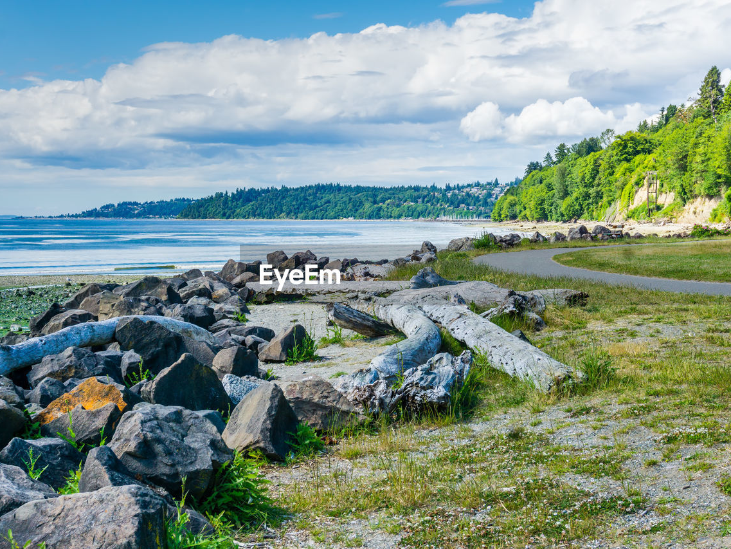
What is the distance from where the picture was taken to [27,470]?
4.43 m

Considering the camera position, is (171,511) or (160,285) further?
(160,285)

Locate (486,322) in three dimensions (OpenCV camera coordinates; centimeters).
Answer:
(214, 84, 1012)

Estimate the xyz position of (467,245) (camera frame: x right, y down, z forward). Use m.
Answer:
(6.49, -1.83, 36.37)

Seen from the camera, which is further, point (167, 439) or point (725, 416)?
point (725, 416)

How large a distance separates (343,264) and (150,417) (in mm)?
23594

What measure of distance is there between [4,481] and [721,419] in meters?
6.14

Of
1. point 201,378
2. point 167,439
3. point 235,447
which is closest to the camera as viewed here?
point 167,439

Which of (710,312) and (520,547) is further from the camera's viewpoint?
(710,312)

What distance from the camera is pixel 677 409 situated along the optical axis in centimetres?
602

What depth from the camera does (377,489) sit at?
4.82 metres

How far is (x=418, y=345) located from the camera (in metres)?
9.16

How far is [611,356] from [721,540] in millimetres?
5379

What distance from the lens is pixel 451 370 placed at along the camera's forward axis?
24.5 ft

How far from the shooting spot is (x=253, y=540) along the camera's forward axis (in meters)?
4.09

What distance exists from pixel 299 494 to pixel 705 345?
759 cm

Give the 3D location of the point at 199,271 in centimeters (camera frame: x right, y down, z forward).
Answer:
(-724, -11, 2492)

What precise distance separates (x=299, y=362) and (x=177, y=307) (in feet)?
14.9

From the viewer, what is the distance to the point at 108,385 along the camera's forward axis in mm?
5973

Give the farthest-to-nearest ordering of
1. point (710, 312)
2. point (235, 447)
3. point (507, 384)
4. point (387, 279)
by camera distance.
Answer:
point (387, 279) → point (710, 312) → point (507, 384) → point (235, 447)

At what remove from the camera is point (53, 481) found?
446 cm

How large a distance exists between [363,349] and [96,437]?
6441 millimetres

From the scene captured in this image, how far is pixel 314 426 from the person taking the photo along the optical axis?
6.44 meters
